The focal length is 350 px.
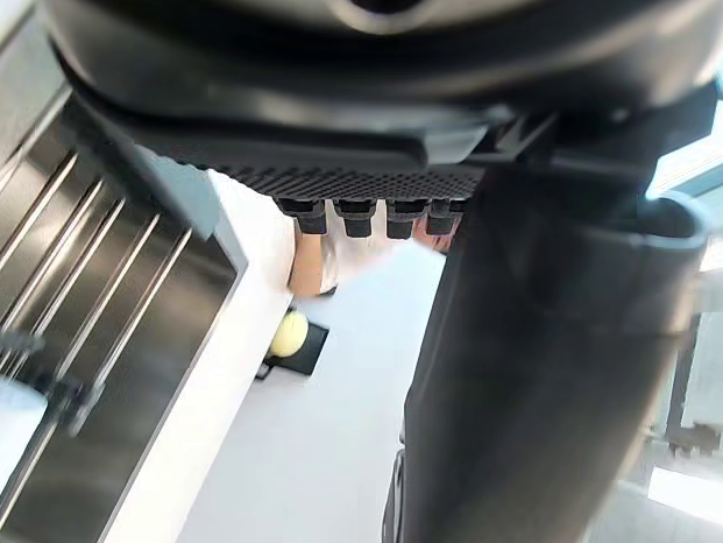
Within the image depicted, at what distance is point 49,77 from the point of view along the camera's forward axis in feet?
0.44

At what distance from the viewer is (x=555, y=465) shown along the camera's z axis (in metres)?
0.05

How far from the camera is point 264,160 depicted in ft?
0.19

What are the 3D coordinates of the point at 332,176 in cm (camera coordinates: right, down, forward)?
(-0.5, -1.8, 6.7)

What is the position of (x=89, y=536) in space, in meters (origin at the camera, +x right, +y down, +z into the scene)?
(-0.288, 0.280, 0.353)

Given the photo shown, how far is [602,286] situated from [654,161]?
0.02 m

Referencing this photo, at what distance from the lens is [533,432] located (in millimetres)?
50

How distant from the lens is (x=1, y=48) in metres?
0.11

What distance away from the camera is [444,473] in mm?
59

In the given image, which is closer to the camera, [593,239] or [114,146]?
[593,239]

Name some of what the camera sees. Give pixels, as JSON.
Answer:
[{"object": "rack bars", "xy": [105, 294]}]

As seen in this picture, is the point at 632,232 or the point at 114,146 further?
the point at 114,146

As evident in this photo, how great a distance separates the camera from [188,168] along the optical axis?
0.26m

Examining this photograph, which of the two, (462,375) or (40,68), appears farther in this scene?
(40,68)

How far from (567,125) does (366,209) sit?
0.252ft

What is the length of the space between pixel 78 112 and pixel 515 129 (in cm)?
18.7

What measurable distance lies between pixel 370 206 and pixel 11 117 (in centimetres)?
13.0

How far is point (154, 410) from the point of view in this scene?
39.5 centimetres
